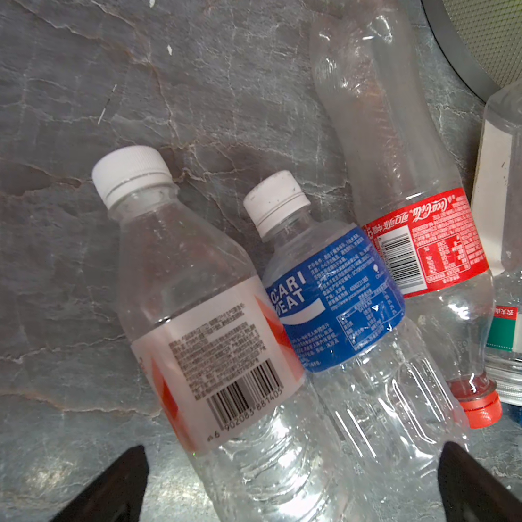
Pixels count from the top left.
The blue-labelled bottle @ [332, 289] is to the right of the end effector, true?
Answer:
yes
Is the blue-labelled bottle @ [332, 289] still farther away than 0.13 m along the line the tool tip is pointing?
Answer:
no
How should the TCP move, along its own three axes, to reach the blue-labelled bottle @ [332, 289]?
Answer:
right by 0.019 m / up by 0.021 m / forward by 0.064 m
